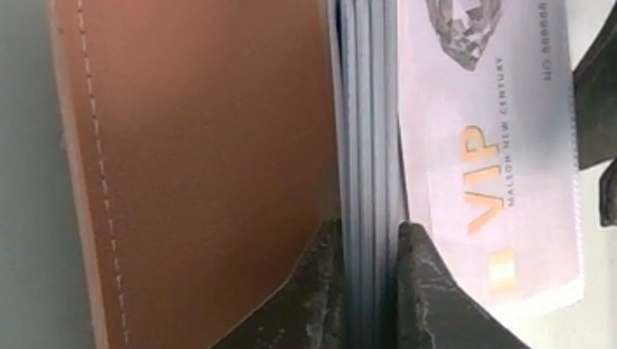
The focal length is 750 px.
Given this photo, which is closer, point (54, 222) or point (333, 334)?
point (333, 334)

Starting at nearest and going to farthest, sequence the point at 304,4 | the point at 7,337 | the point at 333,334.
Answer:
1. the point at 333,334
2. the point at 7,337
3. the point at 304,4

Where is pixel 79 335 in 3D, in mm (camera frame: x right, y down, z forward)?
(-35, 25, 122)

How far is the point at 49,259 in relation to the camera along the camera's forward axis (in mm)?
118

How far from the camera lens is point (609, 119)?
204 millimetres

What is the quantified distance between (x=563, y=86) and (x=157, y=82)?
12.2 centimetres

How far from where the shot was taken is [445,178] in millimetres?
179

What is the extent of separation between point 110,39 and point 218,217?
0.111 ft

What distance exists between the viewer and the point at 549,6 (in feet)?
0.63

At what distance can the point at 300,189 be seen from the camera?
13.9cm

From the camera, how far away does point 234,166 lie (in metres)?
0.13

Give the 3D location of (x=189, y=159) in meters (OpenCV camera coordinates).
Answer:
(-0.019, -0.002, 0.123)

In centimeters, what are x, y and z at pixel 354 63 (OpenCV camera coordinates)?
(0.8, -1.8, 11.8)

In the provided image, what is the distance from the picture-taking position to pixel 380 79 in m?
0.12

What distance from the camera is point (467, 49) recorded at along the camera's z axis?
180mm

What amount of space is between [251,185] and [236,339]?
4.5 cm

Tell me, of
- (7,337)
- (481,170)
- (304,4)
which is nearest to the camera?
(7,337)

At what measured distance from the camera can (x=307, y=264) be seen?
0.12 metres

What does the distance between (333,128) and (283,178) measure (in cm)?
1.5

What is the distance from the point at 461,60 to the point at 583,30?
136 mm

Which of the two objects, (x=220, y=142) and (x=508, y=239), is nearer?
(x=220, y=142)

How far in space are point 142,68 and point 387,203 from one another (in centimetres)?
4.4

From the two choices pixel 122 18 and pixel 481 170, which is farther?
pixel 481 170
